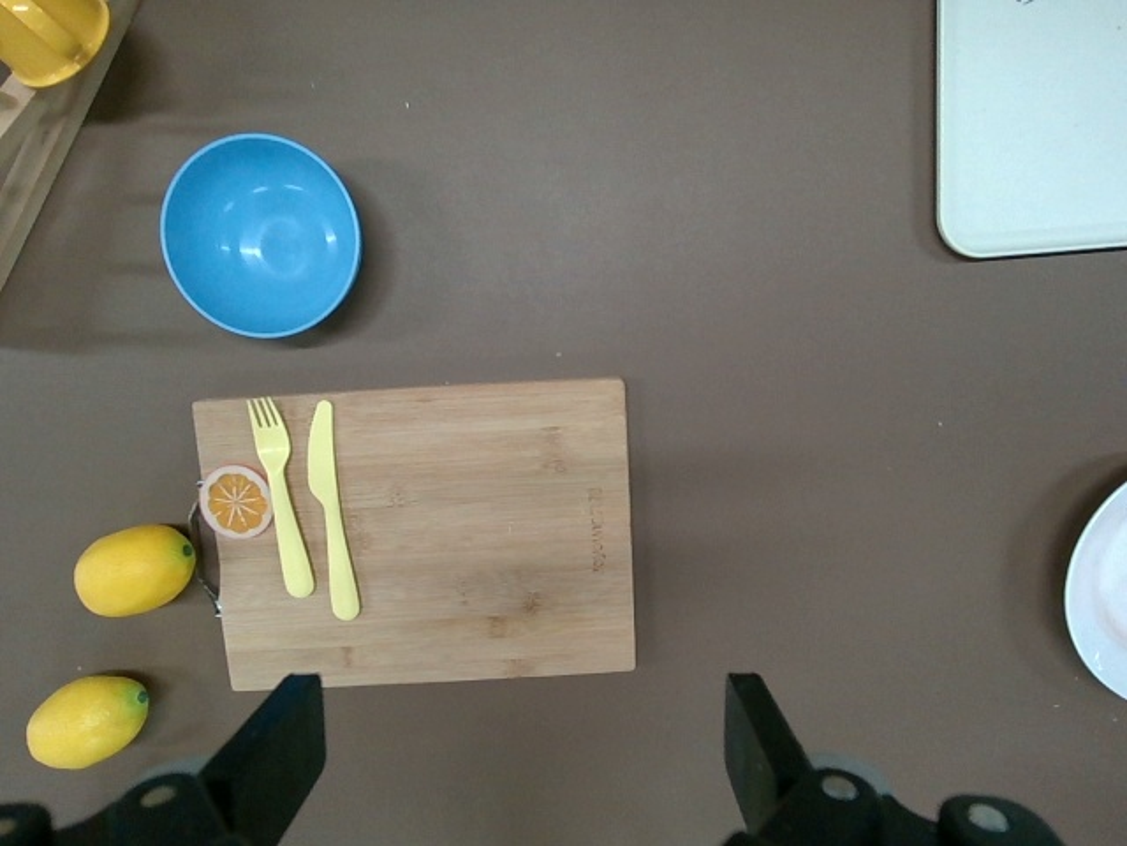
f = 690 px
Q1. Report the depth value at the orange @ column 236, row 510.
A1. 20.7 inches.

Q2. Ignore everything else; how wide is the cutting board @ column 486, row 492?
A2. 12.7 inches.

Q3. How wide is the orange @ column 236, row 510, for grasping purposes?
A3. 2.2 inches.

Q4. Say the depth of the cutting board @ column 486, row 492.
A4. 20.9 inches.

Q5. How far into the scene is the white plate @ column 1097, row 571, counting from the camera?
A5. 21.9 inches.

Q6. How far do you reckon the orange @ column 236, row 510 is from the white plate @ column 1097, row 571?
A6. 27.4 inches.

